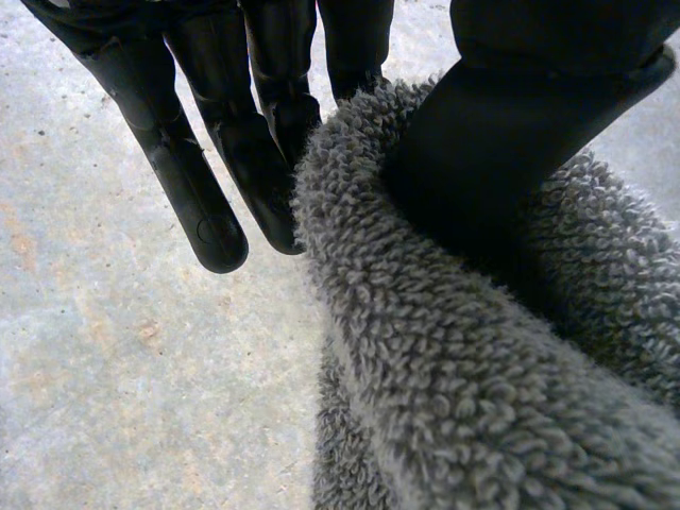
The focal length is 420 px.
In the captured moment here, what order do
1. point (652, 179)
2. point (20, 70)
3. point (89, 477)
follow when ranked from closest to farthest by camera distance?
point (89, 477), point (20, 70), point (652, 179)

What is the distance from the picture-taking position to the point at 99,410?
0.55 meters

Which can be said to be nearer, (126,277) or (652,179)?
(126,277)

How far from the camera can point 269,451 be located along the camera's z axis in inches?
23.85

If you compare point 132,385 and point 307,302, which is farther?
point 307,302

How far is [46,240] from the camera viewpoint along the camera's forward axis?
0.58m

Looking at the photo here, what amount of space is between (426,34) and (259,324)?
701 mm

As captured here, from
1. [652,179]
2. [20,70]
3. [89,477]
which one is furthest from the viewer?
[652,179]

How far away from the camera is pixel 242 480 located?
1.924 feet

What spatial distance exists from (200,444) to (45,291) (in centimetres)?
30.0

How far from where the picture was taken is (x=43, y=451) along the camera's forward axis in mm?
525

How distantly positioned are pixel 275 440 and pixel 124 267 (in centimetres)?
33.6

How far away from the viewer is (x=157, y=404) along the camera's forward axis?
0.58 m

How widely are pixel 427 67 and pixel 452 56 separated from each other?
0.07m

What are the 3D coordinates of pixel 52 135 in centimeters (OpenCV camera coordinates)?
(-42.9, -18.3, 61.4)

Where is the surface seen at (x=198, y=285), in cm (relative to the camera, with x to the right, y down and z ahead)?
(-21.5, 4.0, 62.8)

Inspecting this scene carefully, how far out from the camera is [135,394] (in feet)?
1.87

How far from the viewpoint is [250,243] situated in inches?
26.23

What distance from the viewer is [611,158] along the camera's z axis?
3.124 feet

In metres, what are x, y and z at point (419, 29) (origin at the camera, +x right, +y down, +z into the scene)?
(0.166, -0.489, 0.882)

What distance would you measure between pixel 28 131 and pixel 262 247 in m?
0.38

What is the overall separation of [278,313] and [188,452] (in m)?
0.23

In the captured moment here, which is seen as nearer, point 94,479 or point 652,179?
point 94,479
